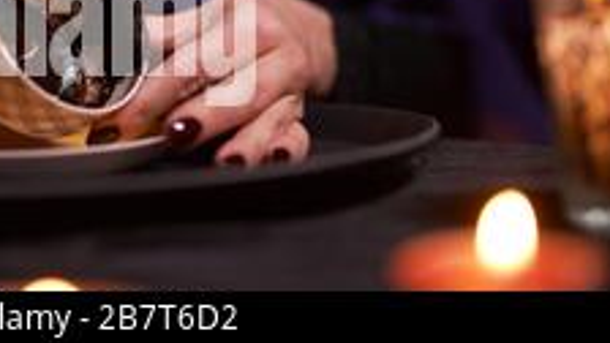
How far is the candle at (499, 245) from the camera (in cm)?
41.8
